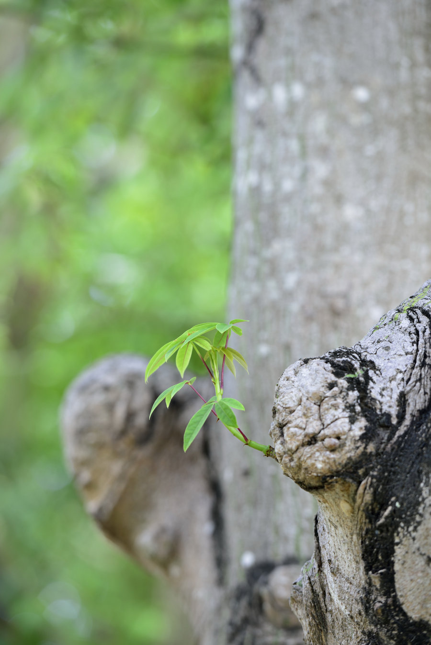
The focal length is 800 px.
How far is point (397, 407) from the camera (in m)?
0.571
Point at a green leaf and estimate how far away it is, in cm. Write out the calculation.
Pixel: (196, 424)
Opposite edges: (184, 450), (211, 401)
Size in pixels = √((211 − 184)² + (450 − 401)²) = 56 px
Actual size ≈ 4.2 cm
Distance = focal length × actual size / size in pixels = 800 × 4.2 / 56 = 60.0 cm
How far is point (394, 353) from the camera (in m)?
0.597
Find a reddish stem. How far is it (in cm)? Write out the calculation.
Pixel: (214, 412)
Opposite edges: (187, 383), (248, 441)
Size in pixels = √((248 − 187)² + (441 − 383)²) = 84 px
Actual size ≈ 6.0 cm
Distance = focal length × actual size / size in pixels = 800 × 6.0 / 84 = 57.1 cm
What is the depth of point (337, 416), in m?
0.560
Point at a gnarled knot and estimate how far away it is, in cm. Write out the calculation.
Pixel: (319, 417)
Opposite edges: (304, 487), (334, 350)
Size in pixels = √((334 − 304)² + (487 − 350)²) = 140 px
Actual size ≈ 9.9 cm
Distance = focal length × actual size / size in pixels = 800 × 9.9 / 140 = 56.6 cm
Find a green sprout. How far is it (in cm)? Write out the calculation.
Pixel: (215, 372)
Opposite edges: (190, 327), (265, 456)
Size in pixels = √((265 − 190)² + (456 − 327)²) = 149 px
Actual size ≈ 11.9 cm
Distance = focal length × actual size / size in pixels = 800 × 11.9 / 149 = 63.9 cm
